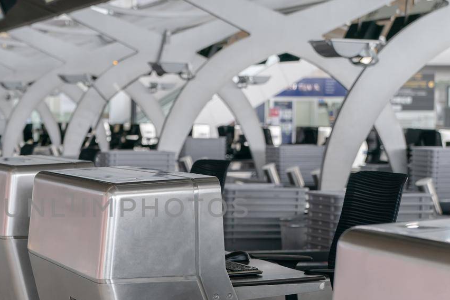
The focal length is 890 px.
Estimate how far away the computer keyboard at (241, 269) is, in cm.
363.7
